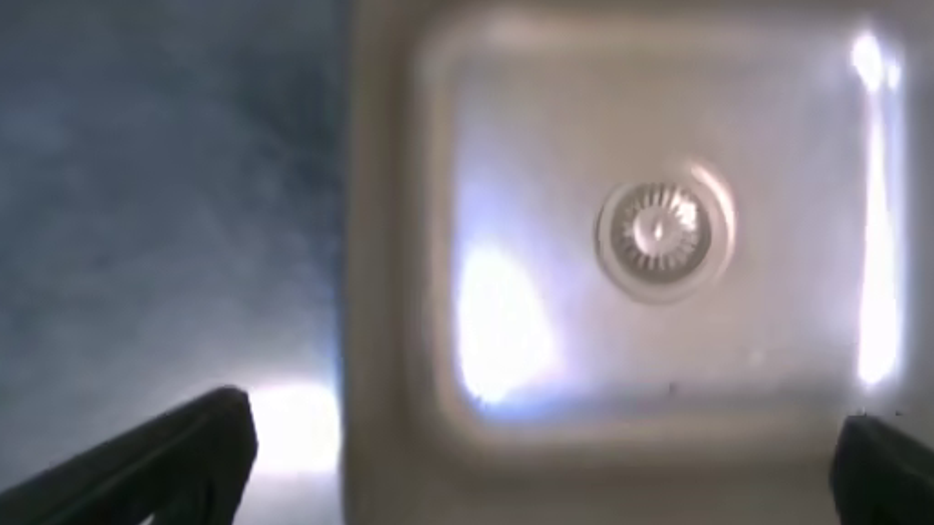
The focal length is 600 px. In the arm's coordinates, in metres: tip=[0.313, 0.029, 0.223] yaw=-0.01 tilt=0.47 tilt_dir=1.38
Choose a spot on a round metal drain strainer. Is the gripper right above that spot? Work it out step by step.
Round metal drain strainer: at (664, 232)
Going straight down, the gripper lands at: (508, 271)
Gap right in the picture ≈ 0.081 m
Gap up in the picture ≈ 0.022 m
Picture right, in the arm's axes = (cos(yaw), sin(yaw)) = (cos(-0.01), sin(-0.01)) = (1.000, -0.010)
Picture up, in the arm's axes = (-sin(yaw), cos(yaw)) = (0.010, 1.000)
Move = gap right · picture right + gap up · picture up = 0.081 · (1.000, -0.010) + 0.022 · (0.010, 1.000) = (0.081, 0.021) m
New position = tip + move = (0.313, 0.029) + (0.081, 0.021) = (0.394, 0.050) m
Distance to move = √(0.081² + 0.021²) = 0.084 m
Lined up (within 0.02 m)? 0.084 ≥ 0.02, so no
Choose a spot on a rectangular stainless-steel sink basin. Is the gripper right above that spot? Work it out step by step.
Rectangular stainless-steel sink basin: at (508, 128)
Going straight down, the gripper lands at: (508, 271)
Gap right in the picture ≈ -0.002 m
Gap up in the picture ≈ 0.073 m
Picture right, in the arm's axes = (cos(yaw), sin(yaw)) = (cos(-0.01), sin(-0.01)) = (1.000, -0.010)
Picture up, in the arm's axes = (-sin(yaw), cos(yaw)) = (0.010, 1.000)
Move = gap right · picture right + gap up · picture up = -0.002 · (1.000, -0.010) + 0.073 · (0.010, 1.000) = (-0.001, 0.073) m
New position = tip + move = (0.313, 0.029) + (-0.001, 0.073) = (0.312, 0.102) m
Distance to move = √((-0.001)² + 0.073²) = 0.073 m
Lined up (within 0.02 m)? 0.073 ≥ 0.02, so no
